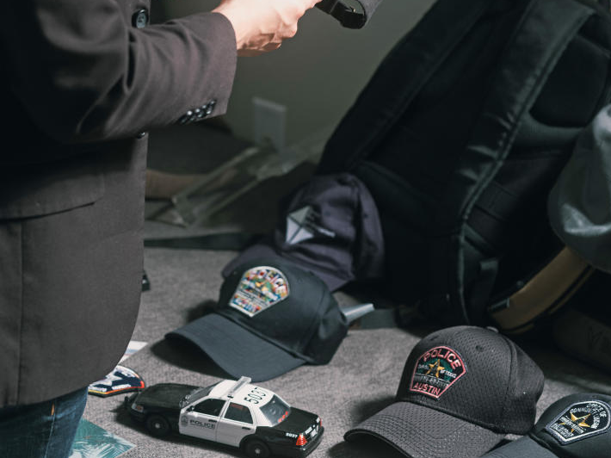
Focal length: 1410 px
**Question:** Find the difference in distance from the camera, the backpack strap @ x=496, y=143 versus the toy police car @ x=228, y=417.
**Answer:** Approx. 0.9 ft

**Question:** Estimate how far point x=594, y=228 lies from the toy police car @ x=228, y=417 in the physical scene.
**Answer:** Approx. 1.6 ft

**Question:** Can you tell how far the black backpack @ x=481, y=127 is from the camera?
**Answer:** Approx. 5.7 ft

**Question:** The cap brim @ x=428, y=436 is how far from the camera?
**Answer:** Approx. 4.7 ft

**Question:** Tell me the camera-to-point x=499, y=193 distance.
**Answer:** Approx. 5.7 ft

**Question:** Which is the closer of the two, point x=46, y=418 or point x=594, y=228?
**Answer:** Point x=46, y=418

